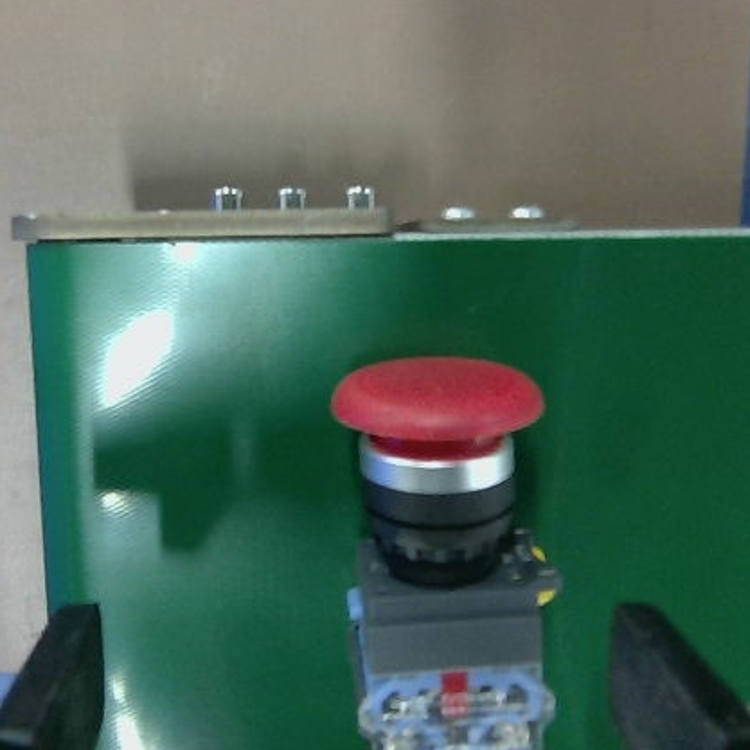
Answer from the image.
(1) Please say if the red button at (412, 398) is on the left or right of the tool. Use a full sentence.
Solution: Relative to my fingers, the red button at (412, 398) is on my right.
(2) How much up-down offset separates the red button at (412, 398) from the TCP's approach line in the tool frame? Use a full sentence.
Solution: Relative to where the jaws point in the wrist view, the red button at (412, 398) is 4.1 cm up.
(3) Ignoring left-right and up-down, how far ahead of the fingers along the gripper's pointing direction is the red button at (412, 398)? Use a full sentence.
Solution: The gripper's remaining advance to be level with the red button at (412, 398) is 1.3 cm.
